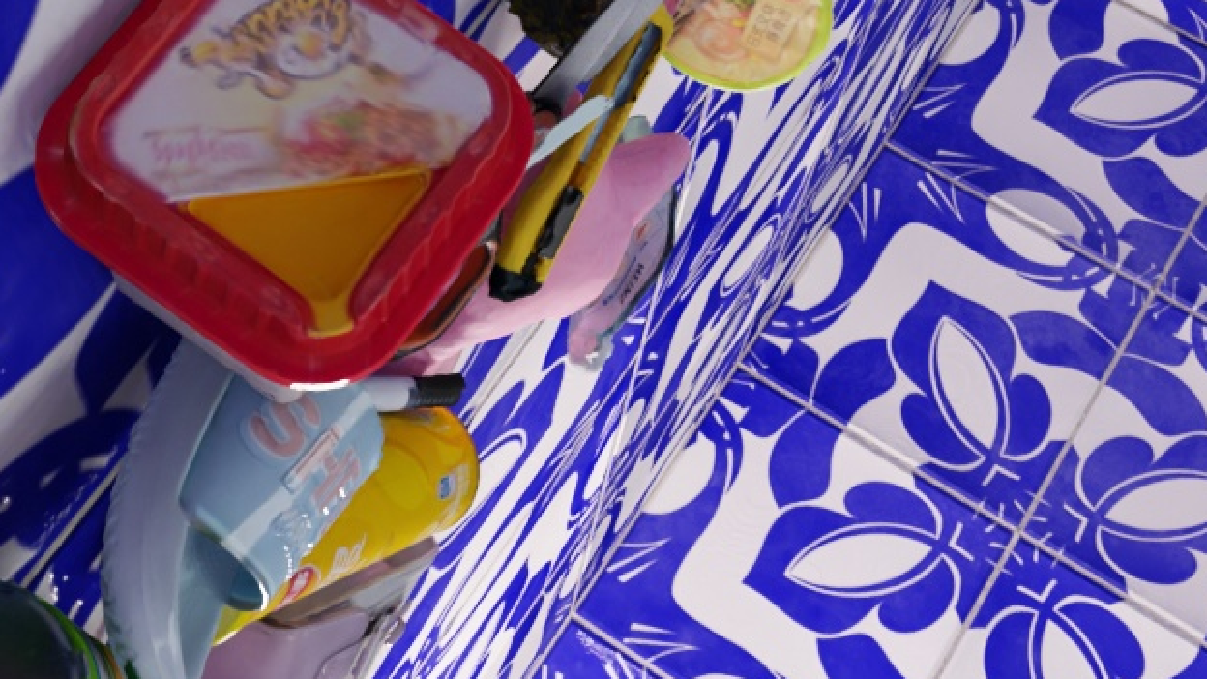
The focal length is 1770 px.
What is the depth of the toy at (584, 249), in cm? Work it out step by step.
Opposite edges: (444, 372), (687, 139)
Actual size ≈ 16.3 cm
Size in pixels = √((687 − 444)² + (372 − 139)²) = 337 px
Distance = focal length × actual size ÷ size in pixels = 1770 × 16.3 ÷ 337 = 85.6 cm
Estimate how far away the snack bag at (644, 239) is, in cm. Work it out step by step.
Opposite edges: (649, 121), (576, 364)
Actual size ≈ 14.3 cm
Size in pixels = √((649 − 576)² + (364 − 121)²) = 254 px
Distance = focal length × actual size ÷ size in pixels = 1770 × 14.3 ÷ 254 = 99.6 cm
